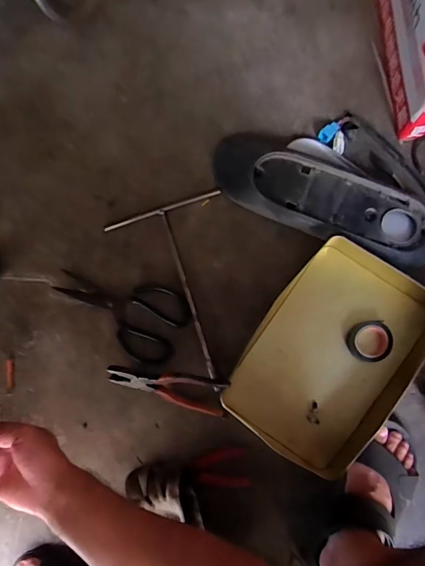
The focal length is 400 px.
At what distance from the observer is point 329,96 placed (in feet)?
2.346

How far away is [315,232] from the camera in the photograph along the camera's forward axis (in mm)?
613

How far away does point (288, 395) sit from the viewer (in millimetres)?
606

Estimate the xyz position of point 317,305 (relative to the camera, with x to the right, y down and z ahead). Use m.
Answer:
(0.162, 0.041, 0.626)

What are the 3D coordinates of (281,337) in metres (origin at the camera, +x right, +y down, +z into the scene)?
(0.107, 0.090, 0.617)

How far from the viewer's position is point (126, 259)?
659 mm

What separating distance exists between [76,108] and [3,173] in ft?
0.531

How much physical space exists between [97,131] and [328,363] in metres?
0.534

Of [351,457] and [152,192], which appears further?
[152,192]

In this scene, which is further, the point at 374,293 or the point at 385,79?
the point at 385,79

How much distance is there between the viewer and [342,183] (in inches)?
25.21

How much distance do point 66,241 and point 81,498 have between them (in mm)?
429

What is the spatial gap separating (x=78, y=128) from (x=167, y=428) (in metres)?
0.517

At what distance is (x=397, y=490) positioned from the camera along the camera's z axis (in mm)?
537

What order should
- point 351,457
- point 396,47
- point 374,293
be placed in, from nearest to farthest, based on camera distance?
point 351,457, point 374,293, point 396,47

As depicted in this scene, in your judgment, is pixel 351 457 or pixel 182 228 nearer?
pixel 351 457

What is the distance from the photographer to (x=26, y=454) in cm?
37.7

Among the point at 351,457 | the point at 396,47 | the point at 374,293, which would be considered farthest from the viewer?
the point at 396,47

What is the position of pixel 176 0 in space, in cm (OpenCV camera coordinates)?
(-6.1, -44.6, 73.2)

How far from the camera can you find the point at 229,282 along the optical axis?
0.644m

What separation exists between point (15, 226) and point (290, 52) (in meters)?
0.541

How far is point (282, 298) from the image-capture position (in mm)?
627

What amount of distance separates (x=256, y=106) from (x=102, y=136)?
0.846 ft
